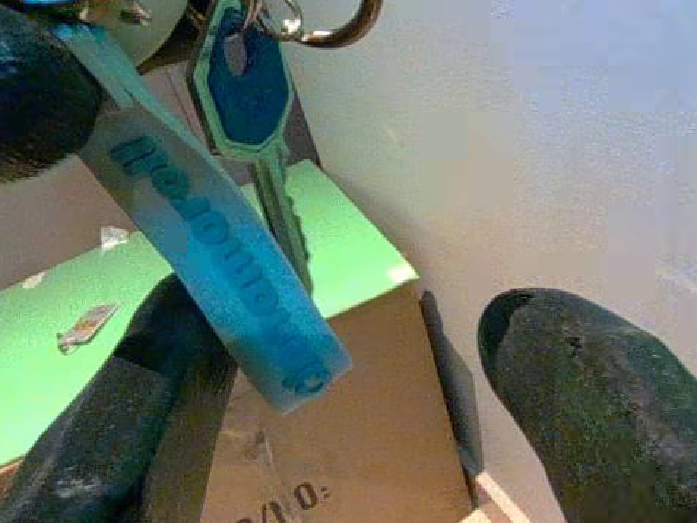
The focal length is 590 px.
Query: Quick one: how much further out is the surface at [335, 506] than the dangling strap at pixel [218, 269], in cm? Just the number.
Result: 65.3
Query: Distance, the surface at [658, 238] to the dangling strap at pixel [218, 269], in cm? Just the number.
Result: 31.6
Query: Camera-to-surface at [285, 322] range, in cm? Just the number.
Result: 7.9
